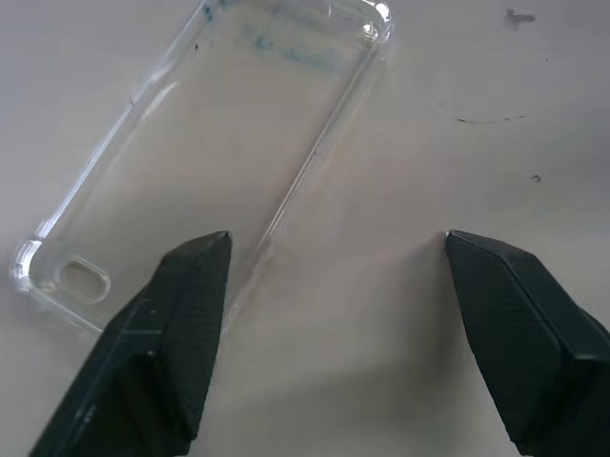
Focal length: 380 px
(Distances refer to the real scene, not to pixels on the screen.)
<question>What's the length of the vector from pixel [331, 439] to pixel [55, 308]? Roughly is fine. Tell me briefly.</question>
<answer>Straight-line distance, pixel [331, 439] to pixel [55, 308]: 8 centimeters.</answer>
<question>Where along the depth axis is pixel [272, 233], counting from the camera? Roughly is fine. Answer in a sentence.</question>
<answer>Pixel [272, 233] sits 10 centimeters from the camera.</answer>
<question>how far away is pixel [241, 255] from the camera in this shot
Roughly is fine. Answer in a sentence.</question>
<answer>The depth of pixel [241, 255] is 10 centimeters.</answer>
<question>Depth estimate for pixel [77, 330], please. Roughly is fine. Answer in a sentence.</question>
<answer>The estimated depth of pixel [77, 330] from the camera is 10 centimeters.</answer>
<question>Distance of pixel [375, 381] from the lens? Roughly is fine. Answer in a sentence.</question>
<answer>Pixel [375, 381] has a depth from the camera of 9 centimeters.</answer>
